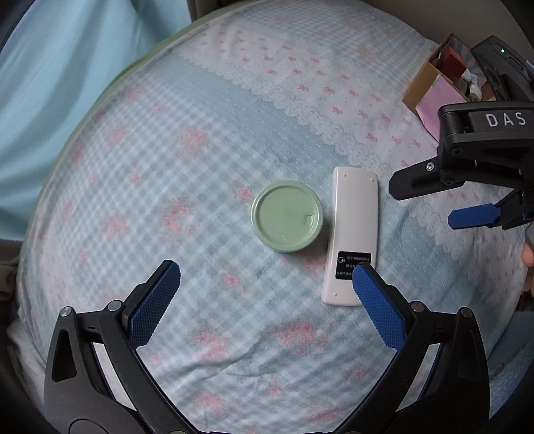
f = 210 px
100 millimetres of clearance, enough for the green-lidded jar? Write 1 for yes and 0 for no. 1
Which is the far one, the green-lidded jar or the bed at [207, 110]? The bed.
